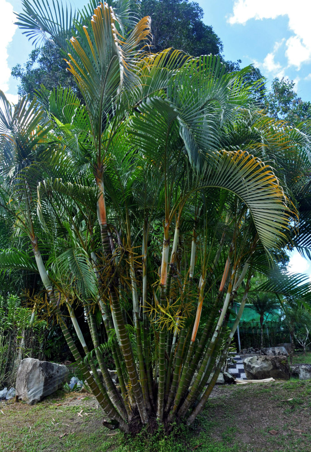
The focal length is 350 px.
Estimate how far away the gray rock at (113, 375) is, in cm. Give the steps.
Opposite edges: (111, 370), (116, 383)
Actual size ≈ 25.0 cm
Size in the image = √((116 − 111)² + (383 − 370)²) = 14 px
Depth = focal length × actual size ÷ size in the image = 350 × 25.0 ÷ 14 = 625.0 cm
